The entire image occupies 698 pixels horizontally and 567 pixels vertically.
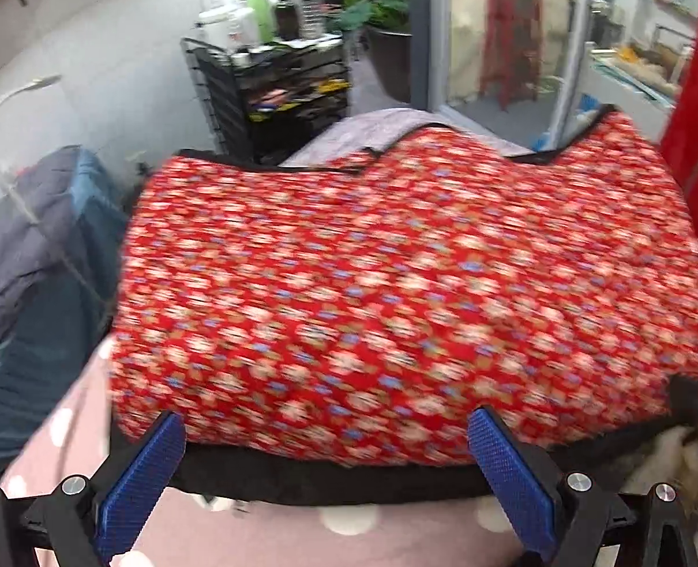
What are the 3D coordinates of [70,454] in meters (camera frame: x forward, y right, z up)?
(0.413, -0.474, -0.287)

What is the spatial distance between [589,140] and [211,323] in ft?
1.045

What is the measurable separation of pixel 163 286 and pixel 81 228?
3.023ft

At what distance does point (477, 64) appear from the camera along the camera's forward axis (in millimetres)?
1858

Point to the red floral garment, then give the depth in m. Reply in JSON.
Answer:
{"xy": [409, 295], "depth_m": 0.187}

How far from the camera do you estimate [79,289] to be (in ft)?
2.761

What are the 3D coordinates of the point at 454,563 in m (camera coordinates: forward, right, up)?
(0.307, 0.131, -0.324)

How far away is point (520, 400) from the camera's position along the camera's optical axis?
175 mm

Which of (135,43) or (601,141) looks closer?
(601,141)

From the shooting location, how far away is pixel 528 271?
0.617ft

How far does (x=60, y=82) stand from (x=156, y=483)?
1.688 m

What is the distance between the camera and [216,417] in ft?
0.629

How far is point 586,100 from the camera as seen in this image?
1145 millimetres

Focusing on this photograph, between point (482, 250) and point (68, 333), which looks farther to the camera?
point (68, 333)

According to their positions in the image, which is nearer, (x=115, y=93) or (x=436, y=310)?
(x=436, y=310)

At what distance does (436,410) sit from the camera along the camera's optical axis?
0.588ft

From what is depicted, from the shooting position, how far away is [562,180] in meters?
0.231

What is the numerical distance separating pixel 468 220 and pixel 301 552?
40.1 centimetres
